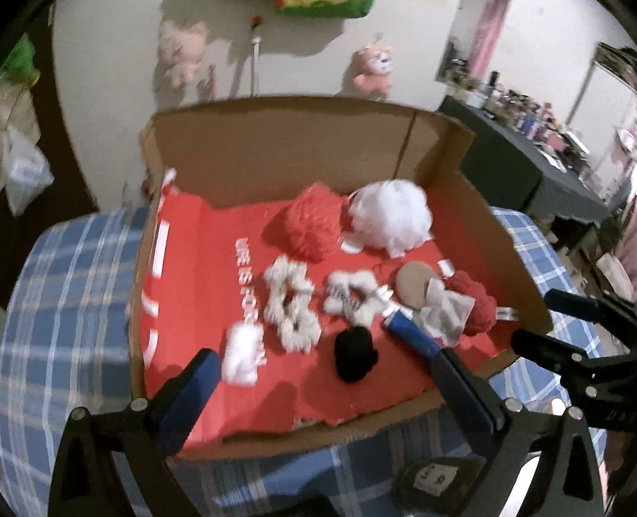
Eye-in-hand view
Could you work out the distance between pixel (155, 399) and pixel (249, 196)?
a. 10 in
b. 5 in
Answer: a.
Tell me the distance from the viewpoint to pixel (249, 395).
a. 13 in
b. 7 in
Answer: b.
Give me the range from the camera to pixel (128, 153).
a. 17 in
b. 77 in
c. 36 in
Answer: c.
